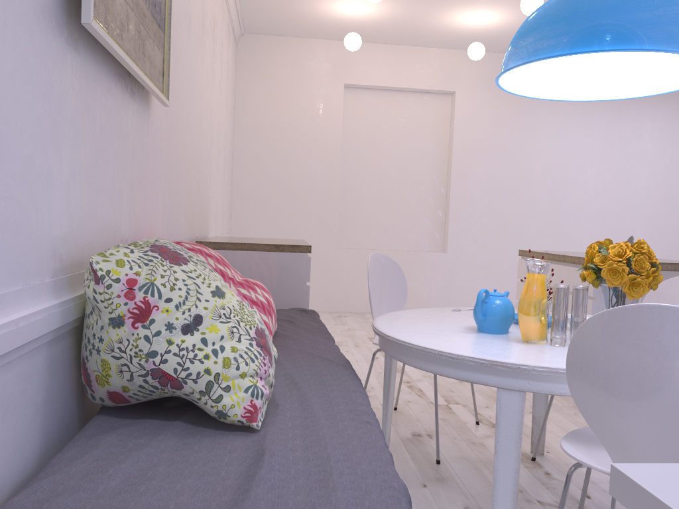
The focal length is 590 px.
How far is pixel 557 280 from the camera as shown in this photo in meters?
3.67

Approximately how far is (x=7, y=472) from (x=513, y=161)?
6.20m

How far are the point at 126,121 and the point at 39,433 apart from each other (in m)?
1.03

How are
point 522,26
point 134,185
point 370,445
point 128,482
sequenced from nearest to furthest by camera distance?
1. point 128,482
2. point 370,445
3. point 522,26
4. point 134,185

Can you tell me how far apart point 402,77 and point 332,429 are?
5541mm

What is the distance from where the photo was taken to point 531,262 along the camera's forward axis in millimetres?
1810

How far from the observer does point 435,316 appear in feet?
7.58

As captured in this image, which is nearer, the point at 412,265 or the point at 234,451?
the point at 234,451

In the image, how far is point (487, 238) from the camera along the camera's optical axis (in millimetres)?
6589

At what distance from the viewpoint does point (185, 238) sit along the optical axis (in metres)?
3.24

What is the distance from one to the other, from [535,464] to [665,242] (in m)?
5.35

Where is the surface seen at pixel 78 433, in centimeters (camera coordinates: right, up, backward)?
(-59, -41, -134)

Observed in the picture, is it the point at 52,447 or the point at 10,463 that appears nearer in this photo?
the point at 10,463

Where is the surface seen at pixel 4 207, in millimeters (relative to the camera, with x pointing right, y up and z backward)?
(-611, 86, -1072)

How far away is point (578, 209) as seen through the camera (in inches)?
263

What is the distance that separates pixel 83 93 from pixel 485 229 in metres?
5.59

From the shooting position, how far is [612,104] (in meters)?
6.65

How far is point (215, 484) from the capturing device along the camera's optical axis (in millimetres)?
1098

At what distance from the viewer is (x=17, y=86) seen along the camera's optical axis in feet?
3.64

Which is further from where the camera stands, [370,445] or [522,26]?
[522,26]

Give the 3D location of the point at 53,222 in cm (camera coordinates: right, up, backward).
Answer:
(-64, 7, -131)

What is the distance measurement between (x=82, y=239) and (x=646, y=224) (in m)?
6.75

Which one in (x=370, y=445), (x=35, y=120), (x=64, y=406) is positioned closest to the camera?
(x=35, y=120)
